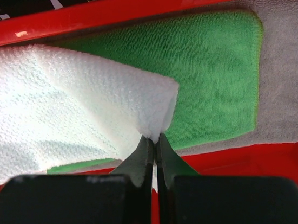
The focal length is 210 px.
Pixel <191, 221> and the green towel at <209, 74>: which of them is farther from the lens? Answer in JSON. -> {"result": "green towel at <209, 74>"}
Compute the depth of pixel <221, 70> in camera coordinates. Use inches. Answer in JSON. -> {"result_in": 7.6}
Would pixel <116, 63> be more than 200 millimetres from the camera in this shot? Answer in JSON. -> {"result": false}
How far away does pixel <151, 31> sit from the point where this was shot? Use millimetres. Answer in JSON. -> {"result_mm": 171}
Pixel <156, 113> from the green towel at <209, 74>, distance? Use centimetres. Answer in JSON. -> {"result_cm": 8.7}
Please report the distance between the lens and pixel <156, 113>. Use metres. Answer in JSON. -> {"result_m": 0.136}
